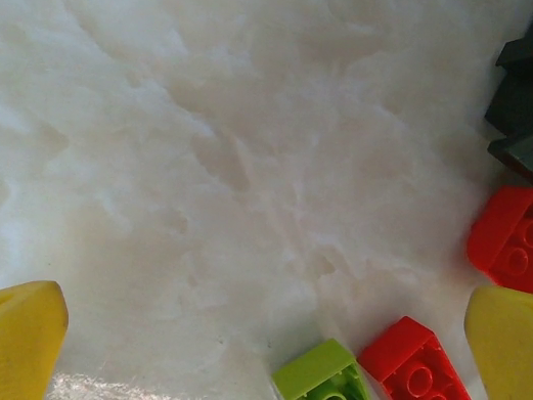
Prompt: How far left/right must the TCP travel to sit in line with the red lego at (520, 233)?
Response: 119 mm to the right

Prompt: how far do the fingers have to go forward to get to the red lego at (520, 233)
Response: 83 mm

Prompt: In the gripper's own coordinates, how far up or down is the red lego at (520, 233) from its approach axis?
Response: 42 mm down

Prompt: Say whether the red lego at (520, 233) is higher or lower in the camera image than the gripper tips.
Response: higher

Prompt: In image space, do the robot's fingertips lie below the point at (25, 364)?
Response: no

